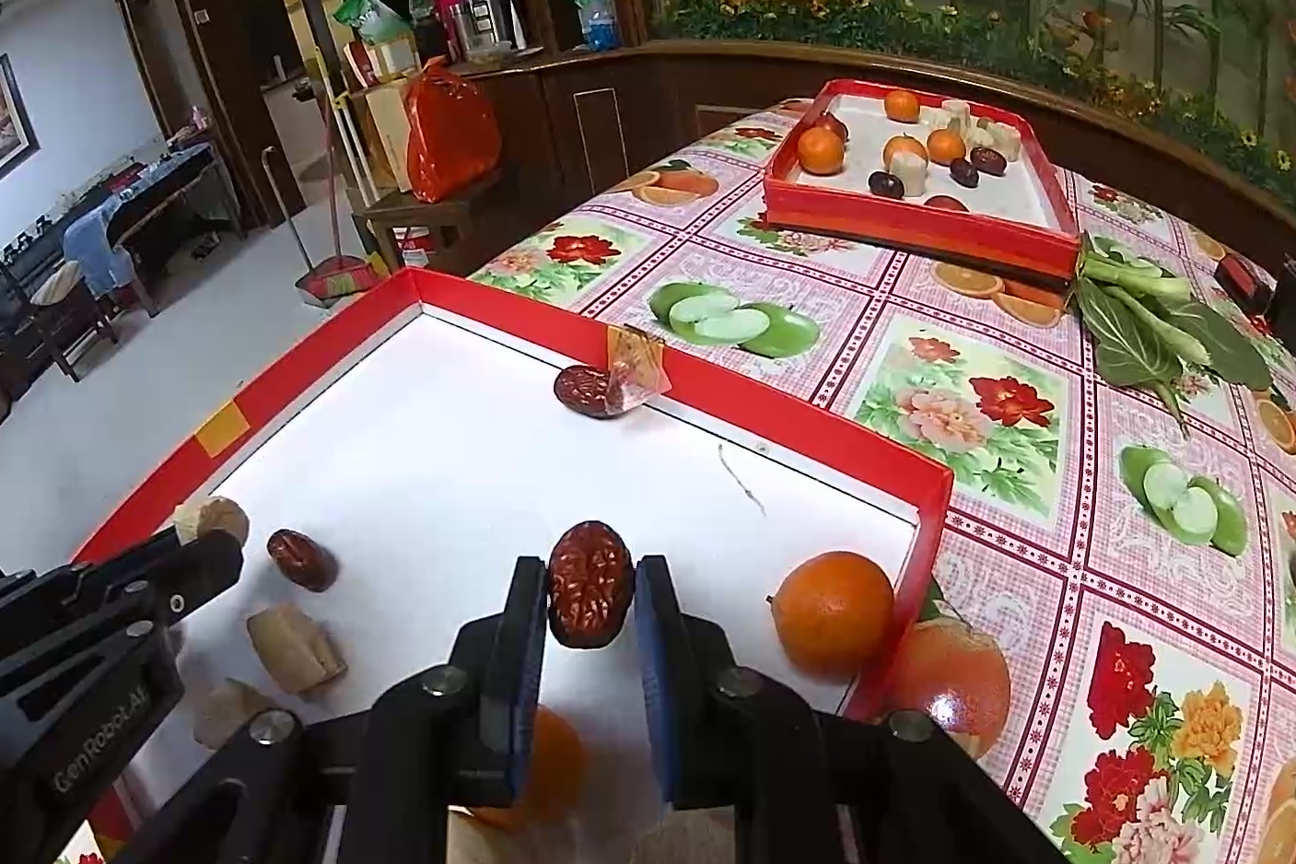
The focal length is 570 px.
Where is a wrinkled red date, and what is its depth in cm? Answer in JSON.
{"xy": [590, 583], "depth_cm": 11.2}
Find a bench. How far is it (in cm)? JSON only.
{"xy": [1008, 415], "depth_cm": 19.0}
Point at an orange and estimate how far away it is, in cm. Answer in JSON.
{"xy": [834, 611], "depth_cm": 12.4}
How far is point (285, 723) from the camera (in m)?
0.06
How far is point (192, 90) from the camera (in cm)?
292.6
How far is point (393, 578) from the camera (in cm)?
18.0
